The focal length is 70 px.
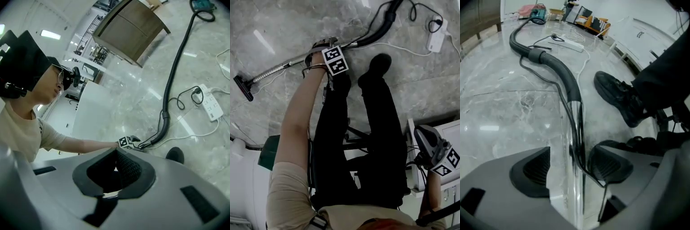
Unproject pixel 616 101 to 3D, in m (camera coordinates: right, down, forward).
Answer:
(0.147, -0.047, 0.217)

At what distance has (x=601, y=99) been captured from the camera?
8.95 inches

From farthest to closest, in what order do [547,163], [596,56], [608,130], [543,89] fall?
[596,56], [608,130], [543,89], [547,163]

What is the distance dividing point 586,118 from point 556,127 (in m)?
0.08

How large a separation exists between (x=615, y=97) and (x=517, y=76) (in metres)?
0.31

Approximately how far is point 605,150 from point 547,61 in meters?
0.24

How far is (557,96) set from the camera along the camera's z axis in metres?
0.17

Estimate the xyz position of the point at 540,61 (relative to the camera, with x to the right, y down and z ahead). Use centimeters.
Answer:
(-10.6, -16.9, 16.6)

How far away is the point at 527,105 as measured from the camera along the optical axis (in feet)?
0.45

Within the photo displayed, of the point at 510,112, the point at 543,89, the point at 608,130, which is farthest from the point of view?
the point at 608,130

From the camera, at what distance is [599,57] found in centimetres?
38.2

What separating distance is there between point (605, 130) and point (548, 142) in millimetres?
161

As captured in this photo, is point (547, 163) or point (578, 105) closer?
point (547, 163)

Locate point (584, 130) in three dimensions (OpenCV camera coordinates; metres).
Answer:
(0.026, 0.041, 0.170)

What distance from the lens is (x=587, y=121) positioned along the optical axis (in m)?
0.18

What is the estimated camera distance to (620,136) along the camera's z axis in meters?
0.21

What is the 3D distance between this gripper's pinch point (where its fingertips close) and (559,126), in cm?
6.4

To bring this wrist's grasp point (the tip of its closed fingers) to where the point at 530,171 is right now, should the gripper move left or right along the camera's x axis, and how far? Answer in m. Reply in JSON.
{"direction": "left", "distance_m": 0.042}

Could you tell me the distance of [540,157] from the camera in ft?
0.19

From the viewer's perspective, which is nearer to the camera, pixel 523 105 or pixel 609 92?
pixel 523 105

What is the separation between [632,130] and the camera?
9.51 inches

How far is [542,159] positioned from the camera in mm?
63

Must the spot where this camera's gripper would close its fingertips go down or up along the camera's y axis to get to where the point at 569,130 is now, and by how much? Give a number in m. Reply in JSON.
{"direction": "up", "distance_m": 0.025}

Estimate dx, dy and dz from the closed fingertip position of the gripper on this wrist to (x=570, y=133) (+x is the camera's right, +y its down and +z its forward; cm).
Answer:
(-1.3, -1.8, 2.0)

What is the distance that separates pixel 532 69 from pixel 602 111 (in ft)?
0.87

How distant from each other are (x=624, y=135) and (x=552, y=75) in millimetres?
321
